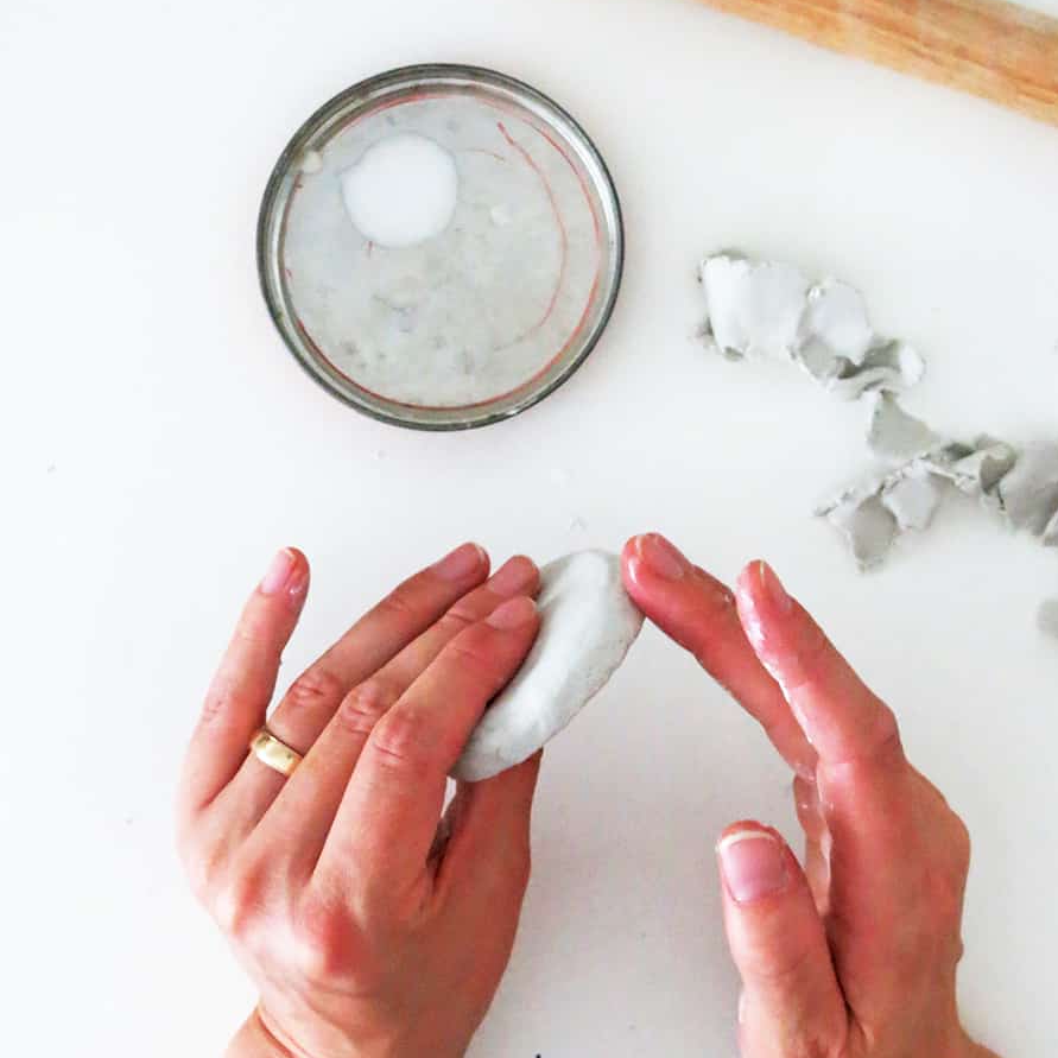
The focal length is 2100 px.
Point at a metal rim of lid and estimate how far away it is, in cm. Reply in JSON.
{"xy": [286, 184], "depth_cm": 57.8}
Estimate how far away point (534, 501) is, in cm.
58.6
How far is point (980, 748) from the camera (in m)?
0.587
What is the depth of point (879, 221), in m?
0.596
